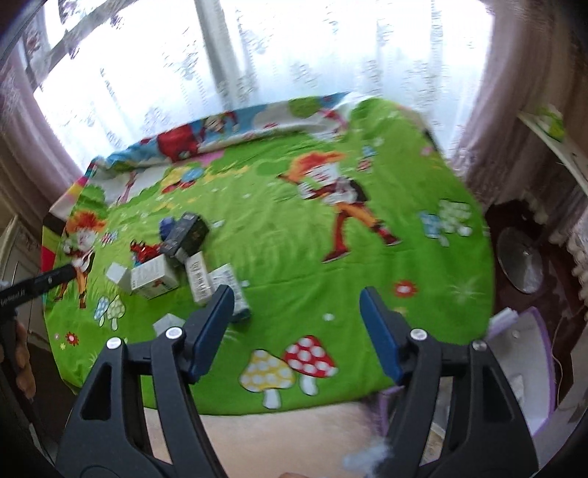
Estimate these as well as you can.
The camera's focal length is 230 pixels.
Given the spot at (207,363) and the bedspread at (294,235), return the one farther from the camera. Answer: the bedspread at (294,235)
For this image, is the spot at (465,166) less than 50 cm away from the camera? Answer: no
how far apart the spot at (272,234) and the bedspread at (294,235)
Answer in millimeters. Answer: roughly 35 mm
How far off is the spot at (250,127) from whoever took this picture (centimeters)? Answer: roughly 53.8 cm
